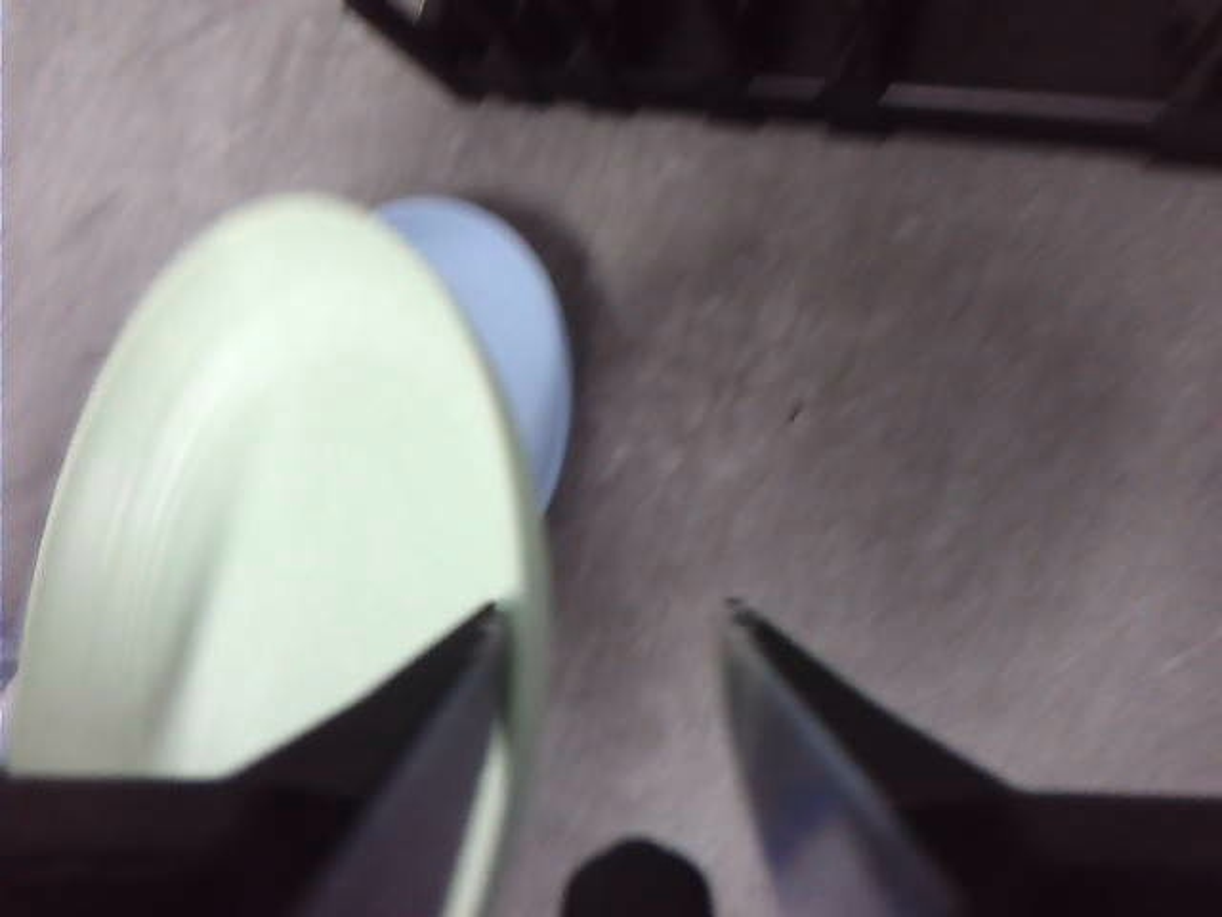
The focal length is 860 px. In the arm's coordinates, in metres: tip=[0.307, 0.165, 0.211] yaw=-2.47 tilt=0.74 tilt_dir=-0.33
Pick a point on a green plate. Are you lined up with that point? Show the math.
Green plate: pixel (294, 488)
Spot straight below the gripper: (868, 648)
Offset right in the picture ≈ -0.087 m
Offset up in the picture ≈ 0.030 m
Picture right, in the arm's axes = (cos(yaw), sin(yaw)) = (cos(-2.47), sin(-2.47)) = (-0.783, -0.622)
Picture up, in the arm's axes = (-sin(yaw), cos(yaw)) = (0.622, -0.783)
Move = offset right × picture right + offset up × picture up = -0.087 × (-0.783, -0.622) + 0.030 × (0.622, -0.783) = (0.087, 0.031) m
Goal = tip + move = (0.307, 0.165) + (0.087, 0.031) = (0.394, 0.196) m
Length of the move = √(0.087² + 0.031²) = 0.092 m
Lined up (within 0.02 m)? 0.092 ≥ 0.02, so no
